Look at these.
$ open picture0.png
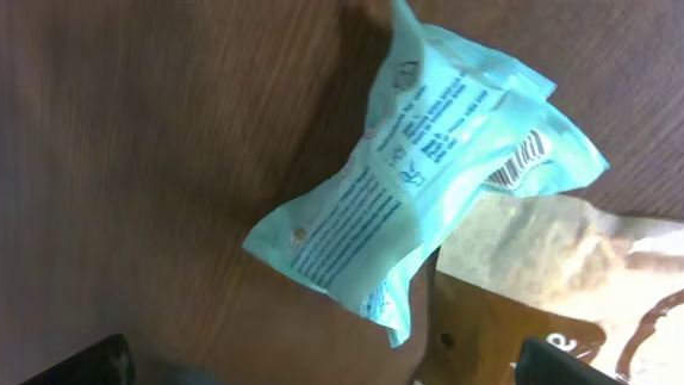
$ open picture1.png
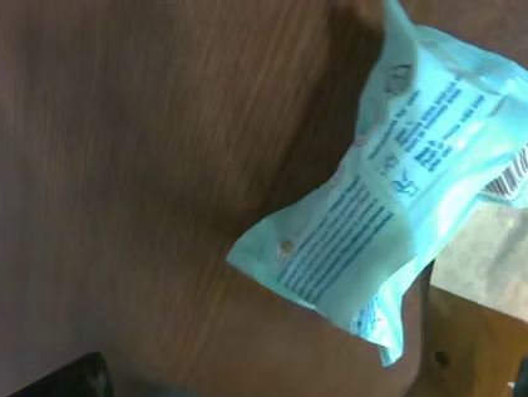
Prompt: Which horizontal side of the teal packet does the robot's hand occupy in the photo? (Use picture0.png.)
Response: Left

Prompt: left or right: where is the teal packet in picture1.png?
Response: Right

